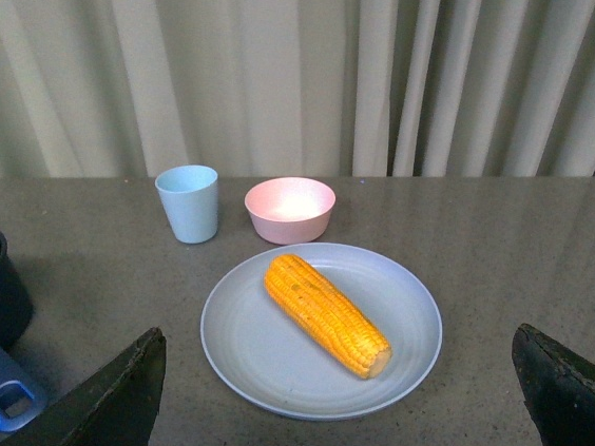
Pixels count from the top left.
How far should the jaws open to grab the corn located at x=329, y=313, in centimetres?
5cm.

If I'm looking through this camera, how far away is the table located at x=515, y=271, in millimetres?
494mm.

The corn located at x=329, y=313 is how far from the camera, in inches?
14in.

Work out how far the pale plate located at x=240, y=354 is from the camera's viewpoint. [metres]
0.38m.

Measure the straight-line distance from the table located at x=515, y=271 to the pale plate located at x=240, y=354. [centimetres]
33cm.

